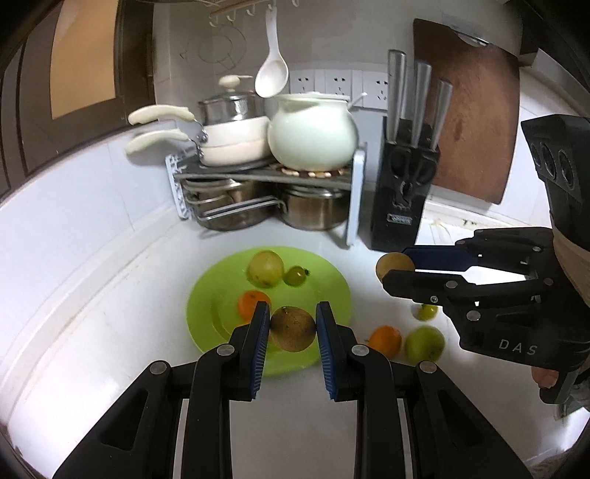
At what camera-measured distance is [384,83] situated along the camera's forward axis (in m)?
0.367

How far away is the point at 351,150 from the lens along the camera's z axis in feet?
1.089

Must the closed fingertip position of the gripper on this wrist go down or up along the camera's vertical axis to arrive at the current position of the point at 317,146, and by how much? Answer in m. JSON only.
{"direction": "up", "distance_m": 0.188}

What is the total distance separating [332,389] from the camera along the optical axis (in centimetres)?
7.1

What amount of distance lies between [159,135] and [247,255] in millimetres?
291

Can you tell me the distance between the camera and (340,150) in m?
0.320

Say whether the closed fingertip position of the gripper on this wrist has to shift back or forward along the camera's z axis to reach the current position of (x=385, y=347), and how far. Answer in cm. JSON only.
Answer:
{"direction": "forward", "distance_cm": 8.3}

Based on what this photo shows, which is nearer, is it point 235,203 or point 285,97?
point 285,97

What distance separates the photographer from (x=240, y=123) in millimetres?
368

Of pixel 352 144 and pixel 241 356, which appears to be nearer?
pixel 241 356

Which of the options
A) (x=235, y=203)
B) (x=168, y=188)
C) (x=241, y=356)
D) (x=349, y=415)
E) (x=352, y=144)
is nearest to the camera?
(x=241, y=356)

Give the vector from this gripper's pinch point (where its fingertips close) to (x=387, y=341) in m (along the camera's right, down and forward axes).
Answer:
(0.103, 0.063, 0.086)

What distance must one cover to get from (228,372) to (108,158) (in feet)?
1.481

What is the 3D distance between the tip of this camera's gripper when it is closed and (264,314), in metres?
0.024

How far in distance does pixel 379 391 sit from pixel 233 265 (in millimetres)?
323

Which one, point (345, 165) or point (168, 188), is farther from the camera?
point (168, 188)

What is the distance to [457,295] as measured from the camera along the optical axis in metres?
0.089

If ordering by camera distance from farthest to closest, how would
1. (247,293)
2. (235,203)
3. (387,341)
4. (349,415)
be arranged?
(235,203) → (247,293) → (387,341) → (349,415)

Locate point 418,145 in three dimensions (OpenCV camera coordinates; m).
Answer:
(0.179, -0.148, 0.263)

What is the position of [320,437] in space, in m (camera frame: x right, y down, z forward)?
(0.027, 0.183, 0.164)

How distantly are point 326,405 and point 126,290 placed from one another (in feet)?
1.214

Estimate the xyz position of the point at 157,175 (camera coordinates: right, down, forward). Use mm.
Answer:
(-304, -168, 427)

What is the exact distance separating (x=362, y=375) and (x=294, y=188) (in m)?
0.381

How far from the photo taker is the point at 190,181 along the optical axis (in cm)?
41.3

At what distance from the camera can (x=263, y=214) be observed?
48.3 centimetres

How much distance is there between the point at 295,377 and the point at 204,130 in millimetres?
444

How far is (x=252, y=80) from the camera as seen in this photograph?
0.373 meters
